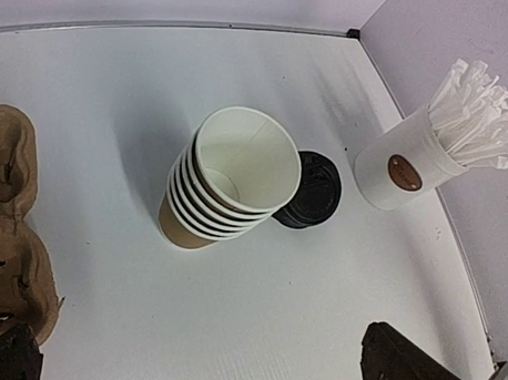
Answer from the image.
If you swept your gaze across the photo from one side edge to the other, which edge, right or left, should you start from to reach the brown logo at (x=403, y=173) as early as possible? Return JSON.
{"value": "right"}
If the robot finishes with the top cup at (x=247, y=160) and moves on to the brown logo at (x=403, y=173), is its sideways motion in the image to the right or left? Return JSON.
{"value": "right"}
